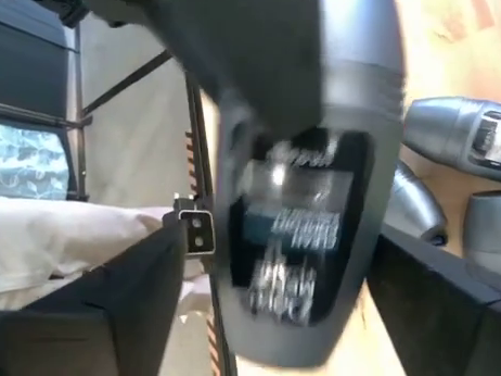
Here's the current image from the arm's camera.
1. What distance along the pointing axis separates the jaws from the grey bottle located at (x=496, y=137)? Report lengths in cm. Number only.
10.5
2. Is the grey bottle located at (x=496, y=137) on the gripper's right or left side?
right
